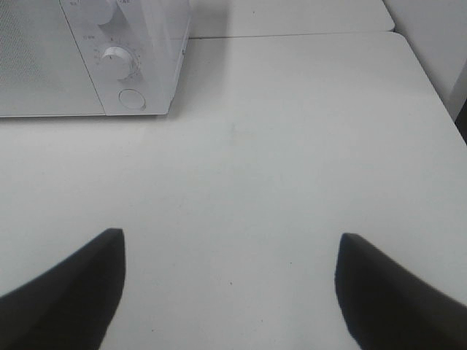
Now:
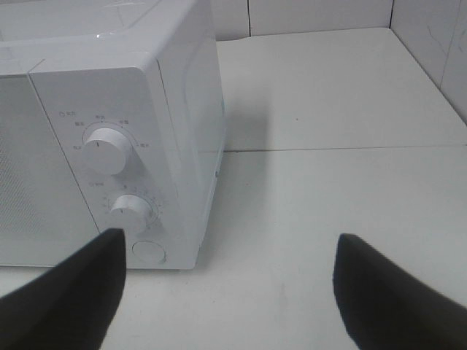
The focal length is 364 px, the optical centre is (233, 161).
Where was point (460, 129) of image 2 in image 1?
[385, 19]
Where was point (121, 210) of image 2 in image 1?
[110, 56]
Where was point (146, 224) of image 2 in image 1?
[129, 70]
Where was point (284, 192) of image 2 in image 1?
[239, 67]
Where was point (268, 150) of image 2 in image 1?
[227, 37]
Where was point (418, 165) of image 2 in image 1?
[346, 46]
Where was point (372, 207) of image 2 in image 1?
[305, 75]
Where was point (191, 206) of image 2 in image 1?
[163, 64]
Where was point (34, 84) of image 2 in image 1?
out of view
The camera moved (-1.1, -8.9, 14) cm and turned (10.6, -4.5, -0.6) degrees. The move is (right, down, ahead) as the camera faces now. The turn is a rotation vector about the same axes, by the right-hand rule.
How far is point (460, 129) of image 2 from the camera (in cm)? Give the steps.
Same point in image 1: (385, 19)
Lens distortion: small
Without the rotation = (385, 19) rotated by (-10.6, 4.5, 0.6) degrees = (412, 90)
Disparity in x = 412 - 460 = -48 px
Pixels from centre = 412 - 233 = 179 px
Depth = (focal length * move right - pixels from centre * move ahead) / disparity = (364 * (-1.1) - 179 * 14) / (-48) = (-400.4 - 2506) / (-48) = -2906.4 / (-48) = 60.6 cm
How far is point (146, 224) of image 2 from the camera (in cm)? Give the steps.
Same point in image 1: (129, 70)
Lens distortion: small
Without the rotation = (129, 70) rotated by (-10.6, 4.5, 0.6) degrees = (162, 139)
Disparity in y = 139 - 224 = -85 px
Pixels from centre = 139 - 161 = -22 px
Depth = (focal length * move down - pixels from centre * move ahead) / disparity = (364 * (-8.9) - (-22) * 14) / (-85) = (-3239.6 - (-308)) / (-85) = -2931.6 / (-85) = 34.5 cm
